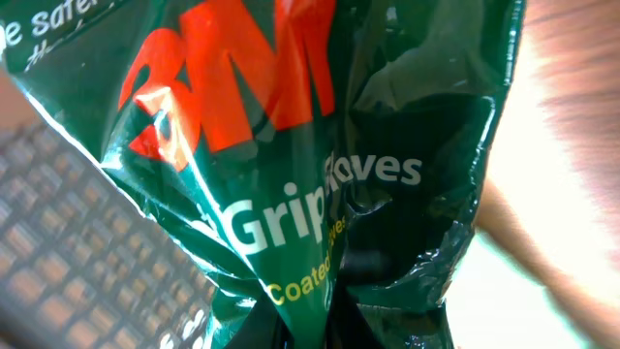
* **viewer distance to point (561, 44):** 9.1 centimetres
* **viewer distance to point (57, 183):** 30.6 centimetres
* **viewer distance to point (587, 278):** 13.1 centimetres
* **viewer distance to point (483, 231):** 15.8 centimetres
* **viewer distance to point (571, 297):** 14.3 centimetres
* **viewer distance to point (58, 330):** 29.8 centimetres
